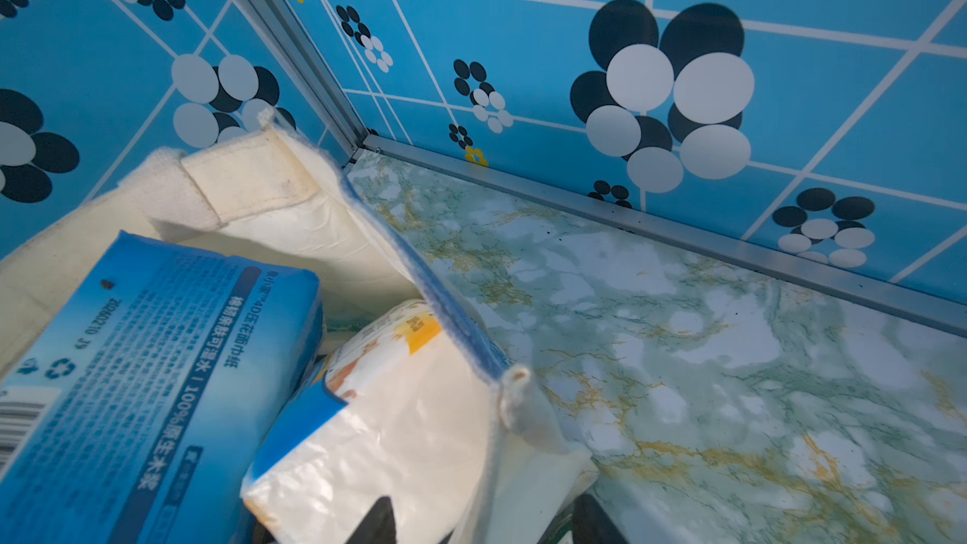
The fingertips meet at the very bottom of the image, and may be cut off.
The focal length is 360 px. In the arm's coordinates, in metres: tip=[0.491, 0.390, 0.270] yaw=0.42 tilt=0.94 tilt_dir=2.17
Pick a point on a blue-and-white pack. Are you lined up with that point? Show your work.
Blue-and-white pack: at (93, 471)
Where the gripper would land if lowered straight down: (476, 516)
Gap right in the image ~ -0.139 m
Gap up in the image ~ 0.011 m
Image right, in the arm's axes = (cos(yaw), sin(yaw)) = (cos(0.42), sin(0.42)) = (0.913, 0.408)
Image up, in the arm's axes = (-sin(yaw), cos(yaw)) = (-0.408, 0.913)
Move = gap right * image right + gap up * image up = -0.139 * (0.913, 0.408) + 0.011 * (-0.408, 0.913) = (-0.131, -0.047) m
Target = tip + move = (0.491, 0.390) + (-0.131, -0.047) = (0.360, 0.343) m
Distance to move = sqrt((-0.131)**2 + (-0.047)**2) = 0.139 m
Lined up (within 0.02 m)? 0.139 >= 0.02, so no
